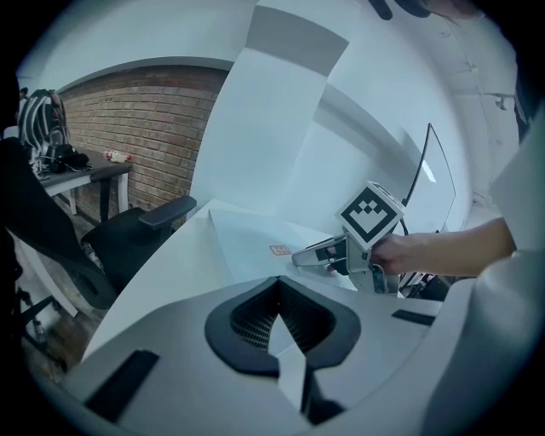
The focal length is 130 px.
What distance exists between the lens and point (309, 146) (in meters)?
0.69

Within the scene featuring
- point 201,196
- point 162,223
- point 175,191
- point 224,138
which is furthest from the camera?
point 175,191

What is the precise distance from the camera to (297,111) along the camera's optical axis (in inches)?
18.13

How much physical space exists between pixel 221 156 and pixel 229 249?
0.45 m

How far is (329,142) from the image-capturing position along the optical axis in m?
0.69

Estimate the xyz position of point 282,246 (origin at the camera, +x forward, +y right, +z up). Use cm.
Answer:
(28.9, 1.8, -7.0)

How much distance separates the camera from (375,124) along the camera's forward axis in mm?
555

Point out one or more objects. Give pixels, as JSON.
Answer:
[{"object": "cluttered desk", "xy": [100, 169]}, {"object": "brick wall", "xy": [144, 128]}]

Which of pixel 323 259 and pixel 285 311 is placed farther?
pixel 323 259

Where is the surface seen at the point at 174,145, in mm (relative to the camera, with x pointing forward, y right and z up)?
(601, -599, 428)

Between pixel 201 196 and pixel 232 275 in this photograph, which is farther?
pixel 201 196

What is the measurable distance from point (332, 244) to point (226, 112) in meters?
0.61

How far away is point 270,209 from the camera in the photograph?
0.62 m

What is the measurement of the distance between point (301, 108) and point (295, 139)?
0.15 metres

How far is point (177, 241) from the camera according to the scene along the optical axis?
0.24 m

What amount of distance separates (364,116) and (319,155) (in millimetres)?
367

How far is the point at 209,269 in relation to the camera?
21.8 cm

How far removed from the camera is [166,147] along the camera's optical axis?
23.48 inches
